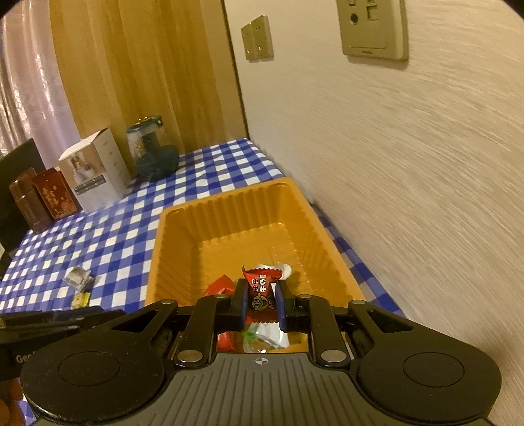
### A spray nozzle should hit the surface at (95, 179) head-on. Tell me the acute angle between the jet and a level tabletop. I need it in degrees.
1

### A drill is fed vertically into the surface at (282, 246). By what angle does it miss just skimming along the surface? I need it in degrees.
89

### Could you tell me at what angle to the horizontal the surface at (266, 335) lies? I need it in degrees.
9

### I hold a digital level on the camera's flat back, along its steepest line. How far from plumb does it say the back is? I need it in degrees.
37

